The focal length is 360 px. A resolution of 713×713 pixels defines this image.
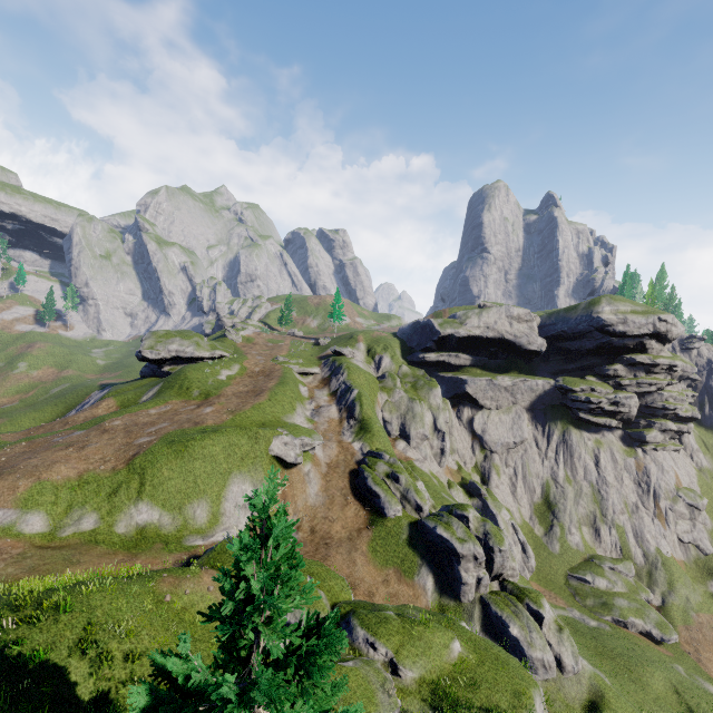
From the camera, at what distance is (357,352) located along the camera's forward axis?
219 ft

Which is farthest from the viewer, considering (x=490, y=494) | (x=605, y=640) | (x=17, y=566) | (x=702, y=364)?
(x=702, y=364)

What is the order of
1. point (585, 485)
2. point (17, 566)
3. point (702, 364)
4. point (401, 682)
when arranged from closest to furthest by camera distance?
point (401, 682) → point (17, 566) → point (585, 485) → point (702, 364)

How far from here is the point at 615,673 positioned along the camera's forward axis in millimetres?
34875

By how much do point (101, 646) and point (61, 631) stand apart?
170cm

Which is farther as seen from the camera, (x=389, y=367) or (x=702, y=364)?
(x=702, y=364)

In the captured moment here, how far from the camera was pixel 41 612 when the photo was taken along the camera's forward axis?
15.0 m

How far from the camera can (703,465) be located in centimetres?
6378

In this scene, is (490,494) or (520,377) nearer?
(490,494)

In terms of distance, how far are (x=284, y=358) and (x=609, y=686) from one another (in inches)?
1943

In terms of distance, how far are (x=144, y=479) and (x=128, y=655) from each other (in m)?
15.8

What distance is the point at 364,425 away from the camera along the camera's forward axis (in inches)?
1738

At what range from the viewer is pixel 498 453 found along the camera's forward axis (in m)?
59.9

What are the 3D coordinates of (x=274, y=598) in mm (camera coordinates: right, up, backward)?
(-1447, -4283, -6301)

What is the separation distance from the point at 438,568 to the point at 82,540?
26196 millimetres

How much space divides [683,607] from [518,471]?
2475 cm

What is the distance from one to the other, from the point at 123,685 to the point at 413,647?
1206cm

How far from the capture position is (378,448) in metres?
40.8

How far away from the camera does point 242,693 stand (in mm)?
5941

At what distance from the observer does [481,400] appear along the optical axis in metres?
62.9

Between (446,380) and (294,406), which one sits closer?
(294,406)

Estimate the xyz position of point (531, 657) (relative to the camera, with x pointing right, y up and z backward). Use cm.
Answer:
(1196, -2054, -2430)

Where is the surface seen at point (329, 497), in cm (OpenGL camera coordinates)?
(-266, -1372, -3472)
